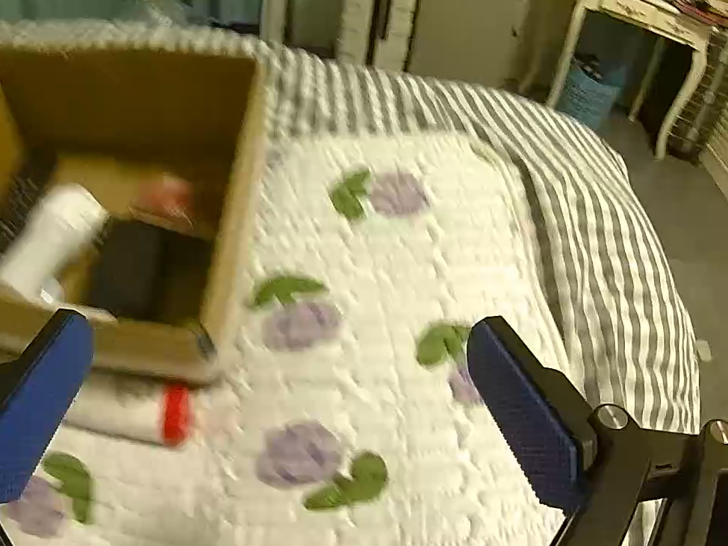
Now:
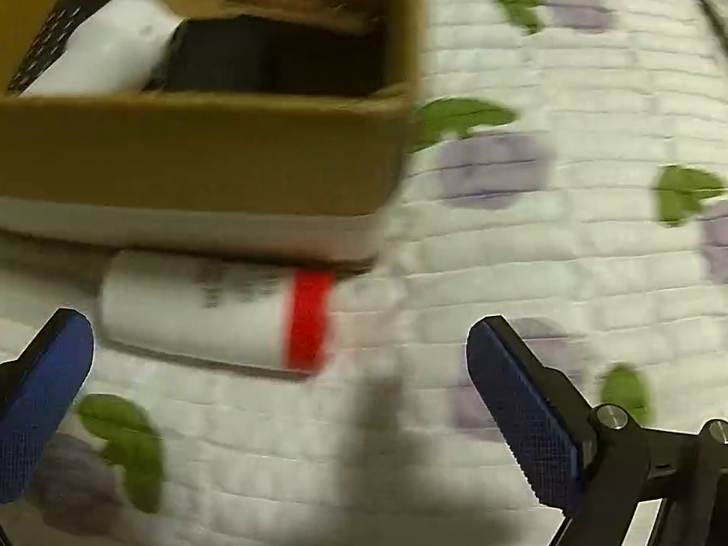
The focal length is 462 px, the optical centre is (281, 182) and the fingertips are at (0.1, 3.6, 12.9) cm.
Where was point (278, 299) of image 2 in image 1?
[157, 401]
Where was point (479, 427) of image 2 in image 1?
[275, 481]
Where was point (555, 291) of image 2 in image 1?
[330, 405]
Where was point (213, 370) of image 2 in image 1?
[123, 439]
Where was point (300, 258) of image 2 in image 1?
[170, 379]
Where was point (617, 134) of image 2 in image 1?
[406, 297]
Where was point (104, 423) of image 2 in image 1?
[57, 469]
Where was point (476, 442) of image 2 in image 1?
[273, 489]
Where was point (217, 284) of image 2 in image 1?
[123, 390]
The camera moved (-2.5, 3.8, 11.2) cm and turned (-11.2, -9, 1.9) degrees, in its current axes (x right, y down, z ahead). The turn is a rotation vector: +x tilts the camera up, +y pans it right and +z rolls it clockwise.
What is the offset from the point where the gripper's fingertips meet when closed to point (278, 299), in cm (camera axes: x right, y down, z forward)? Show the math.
Same point in image 1: (157, 401)
Lens distortion: too large to triangulate
Estimated depth ≈ 13.7 cm
Right of the camera = (x − centre x) × depth / focal length = (278 − 281) × 13.7 / 462 = -0.1 cm
Down from the camera = (y − centre y) × depth / focal length = (299 − 182) × 13.7 / 462 = 3.5 cm
Offset = (right, down, depth) − fingertips = (-0.1, 3.5, 13.7) − (0.1, 3.6, 12.9) = (-0.2, -0.1, 0.8) cm
Between the fingers? maybe
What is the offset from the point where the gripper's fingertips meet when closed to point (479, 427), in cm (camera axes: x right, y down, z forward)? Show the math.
Same point in image 1: (275, 481)
Lens distortion: too large to triangulate
Estimated depth ≈ 11.7 cm
Right of the camera ≈ 6.1 cm
Down from the camera ≈ 7.5 cm
Offset = (right, down, depth) − fingertips = (6.1, 7.5, 11.7) − (0.1, 3.6, 12.9) = (6.0, 3.9, -1.2) cm
Between the fingers? no
